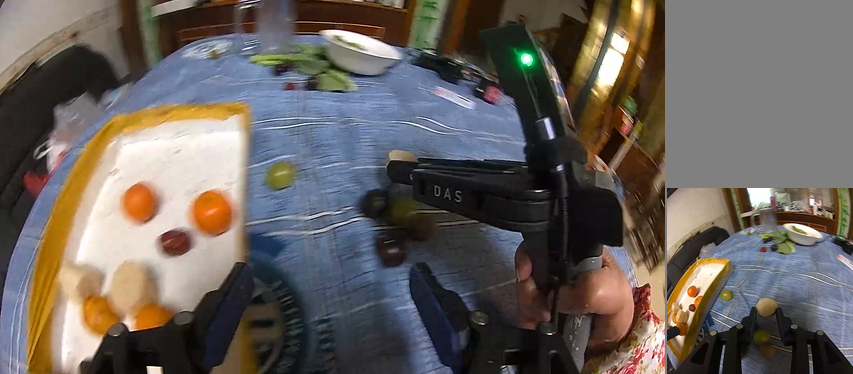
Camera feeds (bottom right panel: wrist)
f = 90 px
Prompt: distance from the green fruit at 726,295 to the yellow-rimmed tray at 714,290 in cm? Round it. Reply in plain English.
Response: Around 3 centimetres, point to point.

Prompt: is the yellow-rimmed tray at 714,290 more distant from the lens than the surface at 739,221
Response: nope

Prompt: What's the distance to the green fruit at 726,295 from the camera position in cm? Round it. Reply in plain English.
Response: I'd estimate 17 centimetres.

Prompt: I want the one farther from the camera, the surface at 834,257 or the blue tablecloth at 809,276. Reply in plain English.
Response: The surface at 834,257 is more distant.

